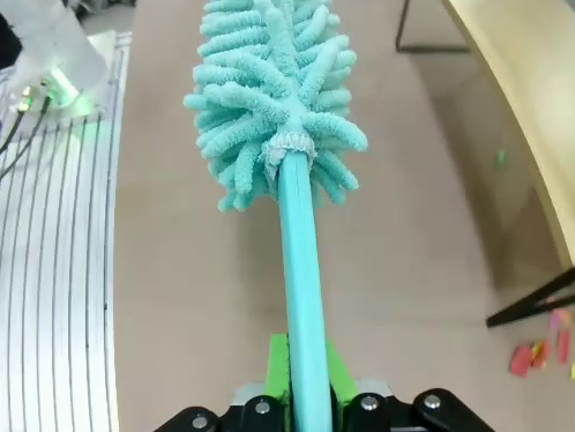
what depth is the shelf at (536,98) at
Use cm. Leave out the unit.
29.5
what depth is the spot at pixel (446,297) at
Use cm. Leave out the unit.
39.8
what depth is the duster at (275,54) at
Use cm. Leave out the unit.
17.5
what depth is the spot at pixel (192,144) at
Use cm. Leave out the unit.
51.3
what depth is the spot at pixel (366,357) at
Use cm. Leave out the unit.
38.4
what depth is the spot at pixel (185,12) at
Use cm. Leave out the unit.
63.2
